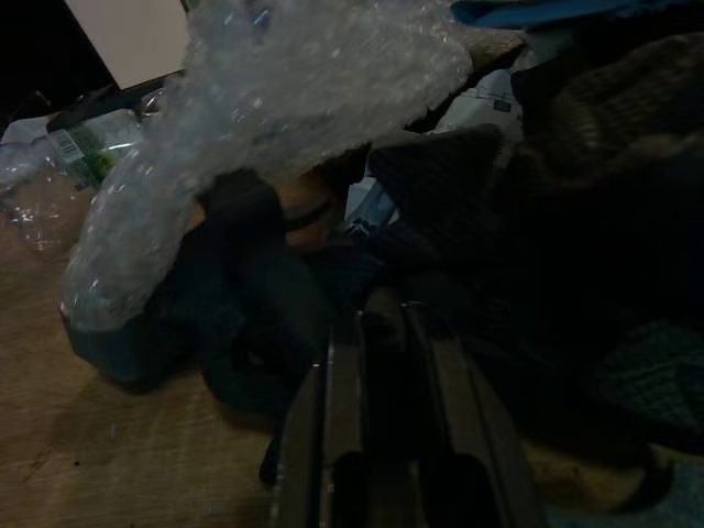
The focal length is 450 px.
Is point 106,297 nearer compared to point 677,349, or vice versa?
point 677,349

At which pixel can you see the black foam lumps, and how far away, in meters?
(253, 318), 0.118 meters

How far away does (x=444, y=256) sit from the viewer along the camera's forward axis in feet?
0.410

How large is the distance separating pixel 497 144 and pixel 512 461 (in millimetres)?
76

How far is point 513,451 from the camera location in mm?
68

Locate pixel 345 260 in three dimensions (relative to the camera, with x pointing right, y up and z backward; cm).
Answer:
(-0.2, -0.1, -13.0)

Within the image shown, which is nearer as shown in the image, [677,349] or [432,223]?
[677,349]

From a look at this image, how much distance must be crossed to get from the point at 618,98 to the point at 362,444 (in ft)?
0.281

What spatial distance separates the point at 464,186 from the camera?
0.378ft

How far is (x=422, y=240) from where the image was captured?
0.123 metres

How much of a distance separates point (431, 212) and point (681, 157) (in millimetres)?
56

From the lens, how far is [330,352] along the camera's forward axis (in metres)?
0.083

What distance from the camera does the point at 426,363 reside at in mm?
79

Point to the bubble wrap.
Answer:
(274, 99)

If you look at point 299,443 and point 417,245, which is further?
point 417,245

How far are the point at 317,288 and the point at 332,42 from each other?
6.7cm

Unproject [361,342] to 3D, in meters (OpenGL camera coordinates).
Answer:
(0.002, -0.016, -0.084)

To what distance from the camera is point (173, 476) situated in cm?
13.7

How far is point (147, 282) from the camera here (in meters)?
0.128
